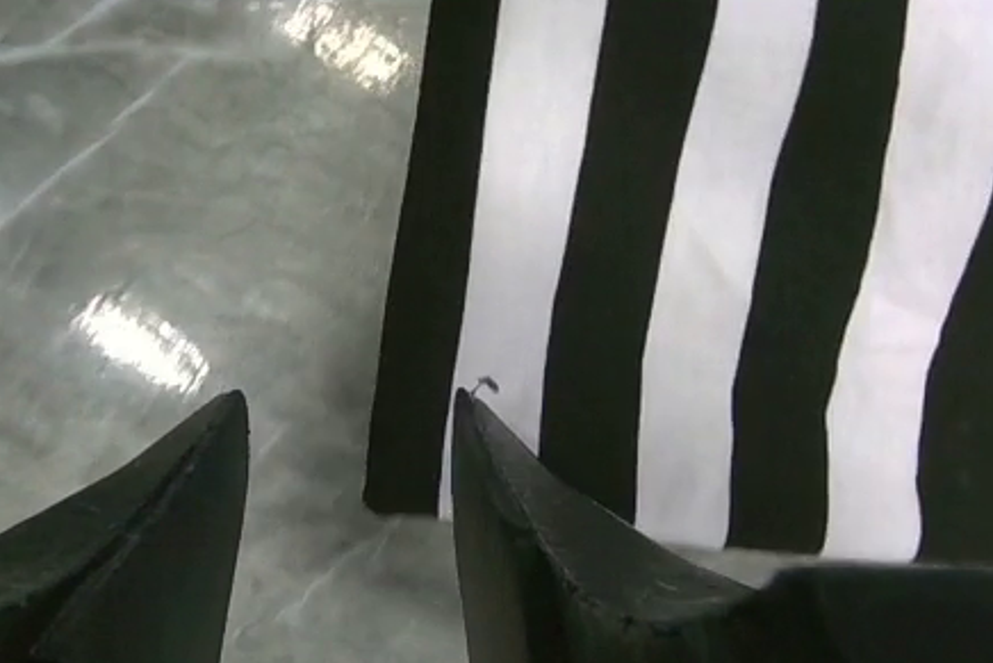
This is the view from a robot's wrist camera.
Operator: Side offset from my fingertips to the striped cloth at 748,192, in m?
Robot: 0.079 meters right
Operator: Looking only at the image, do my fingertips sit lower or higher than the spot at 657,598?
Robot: Higher
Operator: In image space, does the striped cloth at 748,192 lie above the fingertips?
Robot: Yes
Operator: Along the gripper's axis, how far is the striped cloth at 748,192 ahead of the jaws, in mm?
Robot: Approximately 51 millimeters
